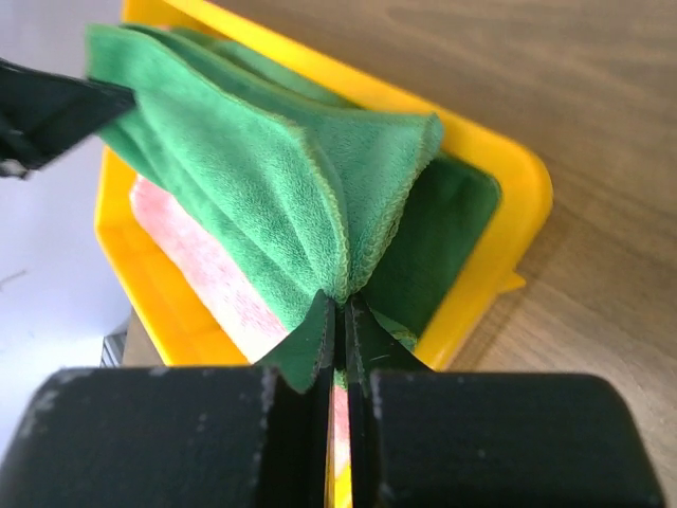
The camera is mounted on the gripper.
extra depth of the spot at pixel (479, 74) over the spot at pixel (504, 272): 6 cm
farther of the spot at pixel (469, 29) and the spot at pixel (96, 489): the spot at pixel (469, 29)
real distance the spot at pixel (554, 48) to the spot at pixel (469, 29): 4 cm
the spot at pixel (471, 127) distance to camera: 13 cm
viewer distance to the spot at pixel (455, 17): 20 cm
